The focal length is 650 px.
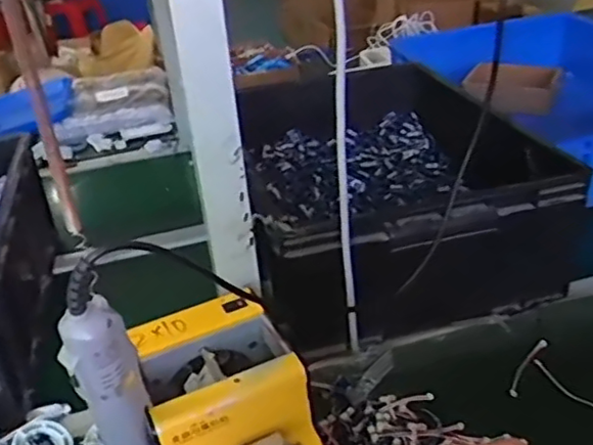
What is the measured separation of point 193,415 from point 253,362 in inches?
4.74

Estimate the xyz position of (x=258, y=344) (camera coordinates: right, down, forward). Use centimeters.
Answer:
(-3.5, 11.1, 58.6)

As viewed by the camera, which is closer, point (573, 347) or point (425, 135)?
point (573, 347)

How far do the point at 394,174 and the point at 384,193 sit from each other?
2.29 inches

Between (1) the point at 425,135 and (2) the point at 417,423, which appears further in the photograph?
(1) the point at 425,135

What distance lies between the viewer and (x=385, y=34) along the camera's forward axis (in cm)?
191.9

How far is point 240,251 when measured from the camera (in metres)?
0.61

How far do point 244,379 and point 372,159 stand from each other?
650mm

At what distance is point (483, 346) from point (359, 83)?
596 millimetres

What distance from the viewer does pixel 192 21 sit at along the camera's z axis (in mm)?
506

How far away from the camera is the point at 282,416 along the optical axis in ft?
1.70

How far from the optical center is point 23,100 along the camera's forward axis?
5.134 feet

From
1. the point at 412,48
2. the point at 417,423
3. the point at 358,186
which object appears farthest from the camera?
the point at 412,48

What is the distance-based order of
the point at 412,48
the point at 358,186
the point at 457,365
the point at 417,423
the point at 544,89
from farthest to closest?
the point at 412,48 > the point at 544,89 > the point at 358,186 > the point at 457,365 > the point at 417,423

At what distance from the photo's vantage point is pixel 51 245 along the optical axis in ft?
3.34

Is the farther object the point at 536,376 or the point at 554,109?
the point at 554,109

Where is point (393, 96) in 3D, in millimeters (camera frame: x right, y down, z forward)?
(169, -220, 1132)

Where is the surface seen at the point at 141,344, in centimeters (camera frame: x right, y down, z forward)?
(-13.2, 10.3, 54.8)

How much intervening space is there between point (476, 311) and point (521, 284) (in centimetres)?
6.2

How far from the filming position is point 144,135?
55.74 inches

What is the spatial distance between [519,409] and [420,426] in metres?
0.11

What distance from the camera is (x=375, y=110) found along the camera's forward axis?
117.1cm

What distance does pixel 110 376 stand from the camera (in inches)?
16.32
